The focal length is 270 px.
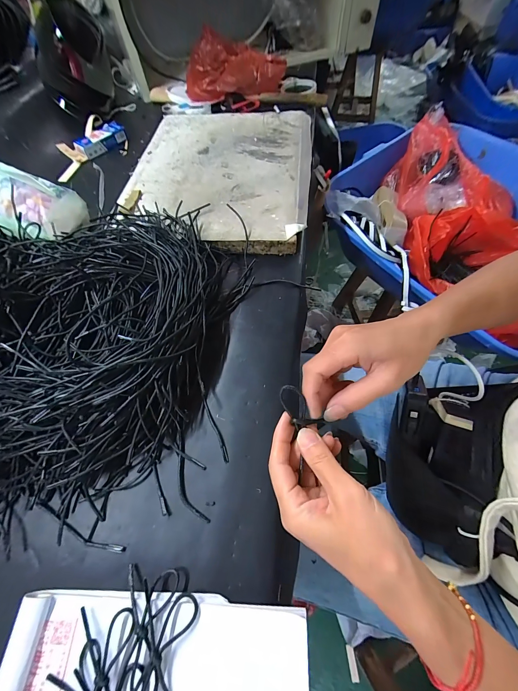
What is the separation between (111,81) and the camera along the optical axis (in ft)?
2.391

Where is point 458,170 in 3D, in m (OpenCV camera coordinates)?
(0.484, -0.425, 0.664)

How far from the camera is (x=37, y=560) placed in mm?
240

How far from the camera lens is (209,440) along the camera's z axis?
27.8 centimetres

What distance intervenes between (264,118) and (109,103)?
412 millimetres

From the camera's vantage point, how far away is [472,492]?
0.270 metres

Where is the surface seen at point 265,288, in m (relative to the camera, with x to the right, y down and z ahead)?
(0.009, -0.077, 0.372)

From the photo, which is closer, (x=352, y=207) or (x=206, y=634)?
(x=206, y=634)

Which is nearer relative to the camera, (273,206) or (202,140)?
(273,206)

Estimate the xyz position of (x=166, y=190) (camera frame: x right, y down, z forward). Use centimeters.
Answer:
(-15.5, -25.9, 45.9)

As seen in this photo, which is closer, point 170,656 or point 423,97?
point 170,656

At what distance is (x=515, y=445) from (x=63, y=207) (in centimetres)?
61.0

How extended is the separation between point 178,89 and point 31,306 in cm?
71.0

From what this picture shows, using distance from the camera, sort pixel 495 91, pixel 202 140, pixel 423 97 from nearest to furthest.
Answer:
pixel 202 140
pixel 495 91
pixel 423 97

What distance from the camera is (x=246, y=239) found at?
387mm

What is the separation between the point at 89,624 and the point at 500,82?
253.2 cm

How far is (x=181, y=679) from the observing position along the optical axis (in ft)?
0.626

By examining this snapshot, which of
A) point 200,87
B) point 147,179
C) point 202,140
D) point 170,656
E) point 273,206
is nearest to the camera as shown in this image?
point 170,656

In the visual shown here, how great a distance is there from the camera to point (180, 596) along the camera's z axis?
0.216 metres

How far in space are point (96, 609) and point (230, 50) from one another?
110.3 centimetres

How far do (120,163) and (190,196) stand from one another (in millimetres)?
253

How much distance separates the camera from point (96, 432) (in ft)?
0.829

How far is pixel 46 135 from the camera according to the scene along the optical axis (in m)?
0.598
